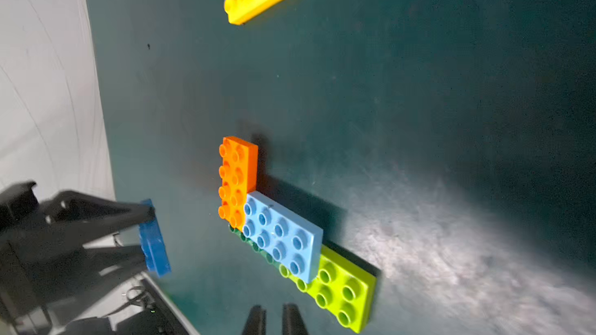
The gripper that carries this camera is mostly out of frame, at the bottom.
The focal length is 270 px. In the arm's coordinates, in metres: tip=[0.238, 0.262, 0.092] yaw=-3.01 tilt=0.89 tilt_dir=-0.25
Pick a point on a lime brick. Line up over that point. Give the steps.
Lime brick: pixel (344, 294)
Going straight down, the gripper lands at: (380, 251)
Gap right in the image: about -0.012 m
Gap up in the image: about -0.026 m
Image right, in the arm's axes = (cos(yaw), sin(yaw)) = (cos(-3.01), sin(-3.01)) = (-0.991, -0.131)
Image up, in the arm's axes = (-sin(yaw), cos(yaw)) = (0.131, -0.991)
Move = gap right * image right + gap up * image up = -0.012 * (-0.991, -0.131) + (-0.026) * (0.131, -0.991) = (0.008, 0.027) m
Goal = tip + move = (0.238, 0.262) + (0.008, 0.027) = (0.246, 0.289) m
Distance to move = sqrt(0.008^2 + 0.027^2) = 0.028 m
Lined up to begin with (within 0.02 m)? 0.028 >= 0.02, so no
